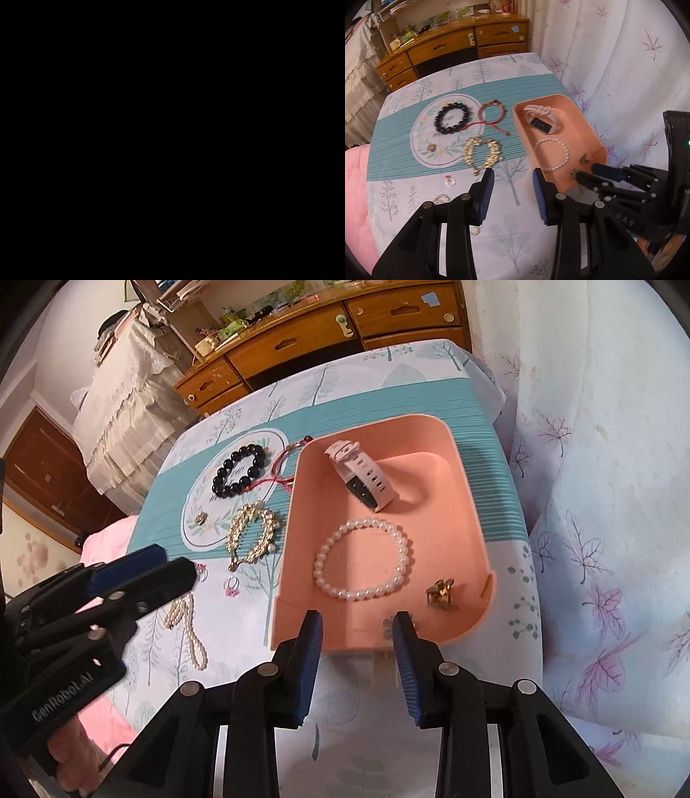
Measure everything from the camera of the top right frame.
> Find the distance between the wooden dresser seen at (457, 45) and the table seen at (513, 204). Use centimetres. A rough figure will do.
approx. 93 cm
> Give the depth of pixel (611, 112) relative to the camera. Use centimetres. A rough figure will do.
approx. 31 cm
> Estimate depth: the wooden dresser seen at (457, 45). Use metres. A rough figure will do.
approx. 0.67 m
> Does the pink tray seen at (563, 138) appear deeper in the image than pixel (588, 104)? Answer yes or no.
no
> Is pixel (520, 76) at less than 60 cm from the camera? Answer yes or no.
yes
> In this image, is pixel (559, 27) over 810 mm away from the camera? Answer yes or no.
no
